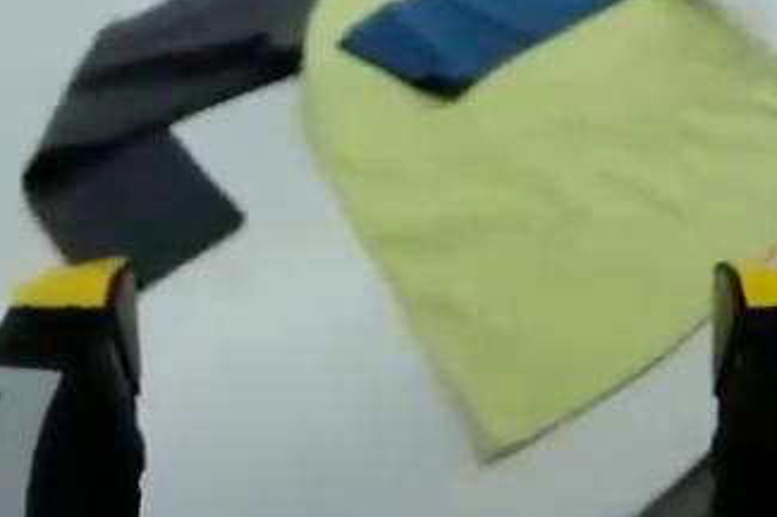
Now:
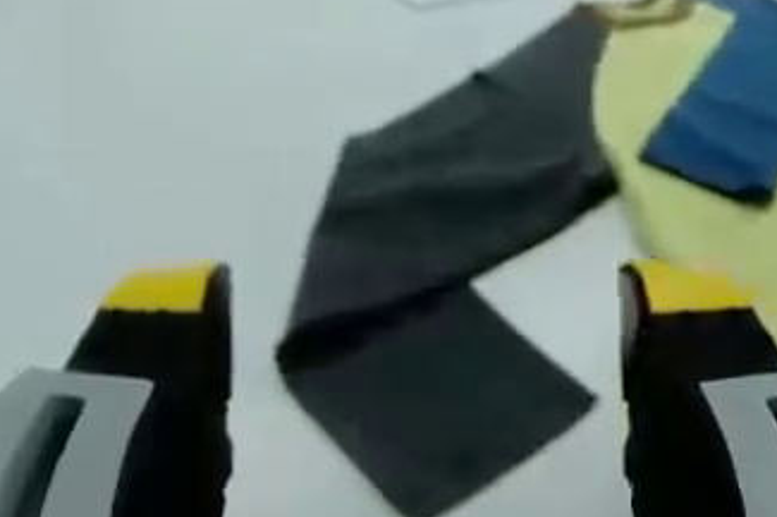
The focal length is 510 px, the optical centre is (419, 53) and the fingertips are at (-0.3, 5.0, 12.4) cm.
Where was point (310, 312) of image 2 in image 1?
[50, 147]
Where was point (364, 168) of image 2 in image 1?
[116, 44]
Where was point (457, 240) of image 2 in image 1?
[164, 96]
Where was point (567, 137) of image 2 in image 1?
[271, 20]
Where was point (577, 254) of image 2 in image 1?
[257, 112]
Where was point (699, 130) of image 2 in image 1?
[412, 25]
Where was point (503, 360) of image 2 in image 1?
[176, 184]
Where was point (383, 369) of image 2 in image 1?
[91, 189]
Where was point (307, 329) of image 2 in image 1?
[45, 158]
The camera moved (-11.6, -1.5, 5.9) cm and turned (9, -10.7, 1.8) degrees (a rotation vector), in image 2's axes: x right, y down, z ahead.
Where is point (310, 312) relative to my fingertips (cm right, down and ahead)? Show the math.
In image 1: (50, 147)
Lens distortion: too large to triangulate
Depth ≈ 19.8 cm
Right of the camera ≈ -4.8 cm
Down from the camera ≈ 11.3 cm
From the fingertips = (right, down, depth) - fingertips = (-4.8, 11.3, 19.8) - (-0.3, 5.0, 12.4) = (-4.5, 6.3, 7.4) cm
Between the fingers? no
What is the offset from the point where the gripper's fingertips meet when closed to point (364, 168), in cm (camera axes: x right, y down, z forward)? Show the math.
In image 1: (116, 44)
Lens distortion: too large to triangulate
Depth ≈ 28.2 cm
Right of the camera ≈ -3.1 cm
Down from the camera ≈ 6.5 cm
From the fingertips = (right, down, depth) - fingertips = (-3.1, 6.5, 28.2) - (-0.3, 5.0, 12.4) = (-2.8, 1.5, 15.8) cm
Between the fingers? no
